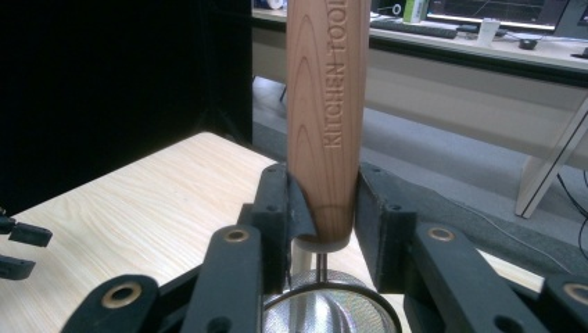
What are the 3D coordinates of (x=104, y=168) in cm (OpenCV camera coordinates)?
(-77.4, 1.0, 122.9)

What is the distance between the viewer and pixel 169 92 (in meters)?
1.382

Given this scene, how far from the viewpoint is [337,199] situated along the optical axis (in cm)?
9.4

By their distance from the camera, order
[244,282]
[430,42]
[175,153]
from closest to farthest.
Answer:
[244,282]
[175,153]
[430,42]

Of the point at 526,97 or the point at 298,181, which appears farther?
the point at 526,97

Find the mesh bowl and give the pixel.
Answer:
(326, 308)

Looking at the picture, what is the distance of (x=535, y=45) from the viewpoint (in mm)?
1317

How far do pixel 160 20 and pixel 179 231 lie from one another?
1.081 meters

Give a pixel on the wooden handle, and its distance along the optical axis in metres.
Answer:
[327,118], 0.088 metres

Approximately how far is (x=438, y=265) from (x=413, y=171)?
193.1 cm

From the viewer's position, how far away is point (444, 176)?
180.7cm

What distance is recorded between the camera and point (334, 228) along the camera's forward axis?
97 mm

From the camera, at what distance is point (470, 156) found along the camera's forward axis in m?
2.018

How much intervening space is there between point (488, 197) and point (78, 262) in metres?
1.849

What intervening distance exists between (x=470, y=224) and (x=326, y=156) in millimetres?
1662

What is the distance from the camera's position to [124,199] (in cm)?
54.4

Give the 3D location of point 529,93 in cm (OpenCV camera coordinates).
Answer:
(98.9, -30.5, 125.6)

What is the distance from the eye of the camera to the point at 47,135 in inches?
39.92

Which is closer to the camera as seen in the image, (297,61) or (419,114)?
(297,61)
